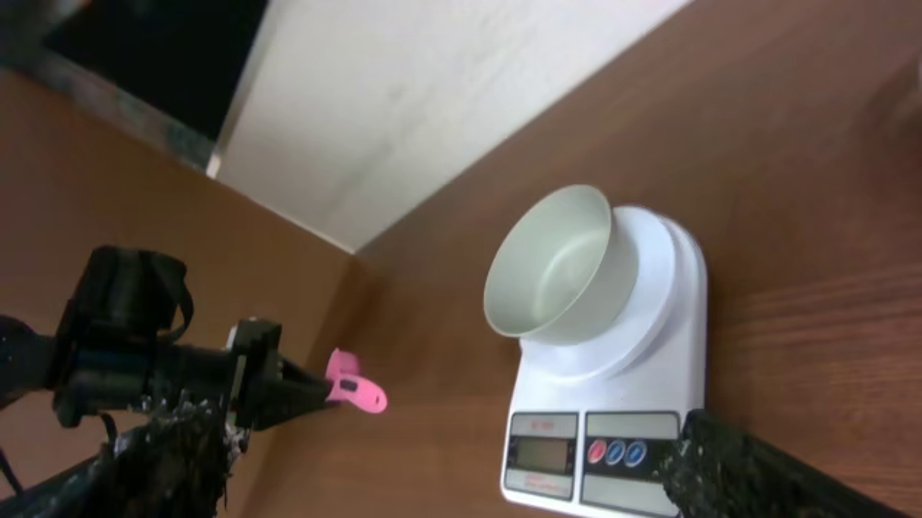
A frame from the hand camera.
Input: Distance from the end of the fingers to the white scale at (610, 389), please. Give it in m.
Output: 0.235
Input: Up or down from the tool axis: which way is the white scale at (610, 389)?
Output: down
